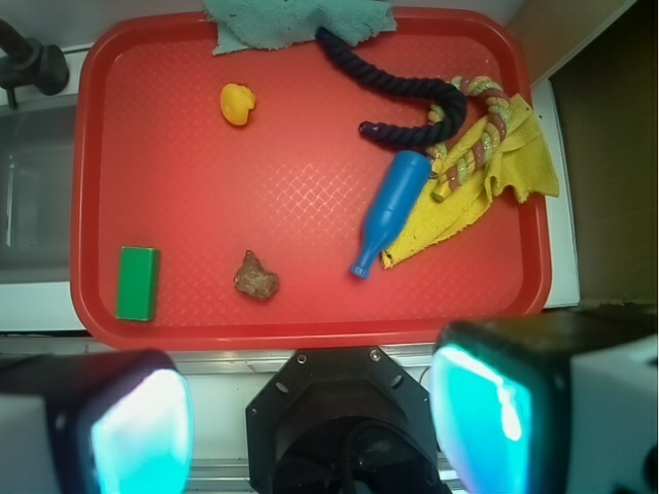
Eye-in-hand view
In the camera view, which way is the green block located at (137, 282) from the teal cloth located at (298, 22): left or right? left
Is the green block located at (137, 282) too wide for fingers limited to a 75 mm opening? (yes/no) no
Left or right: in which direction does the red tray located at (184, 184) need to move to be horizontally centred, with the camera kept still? right
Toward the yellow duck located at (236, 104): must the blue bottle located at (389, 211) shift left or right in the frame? left
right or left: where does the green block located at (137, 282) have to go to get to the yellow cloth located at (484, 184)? right
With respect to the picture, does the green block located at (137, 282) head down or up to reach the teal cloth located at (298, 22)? up
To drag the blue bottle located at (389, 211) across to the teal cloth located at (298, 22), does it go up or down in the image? up
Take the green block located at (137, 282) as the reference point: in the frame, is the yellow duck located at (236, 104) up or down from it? up
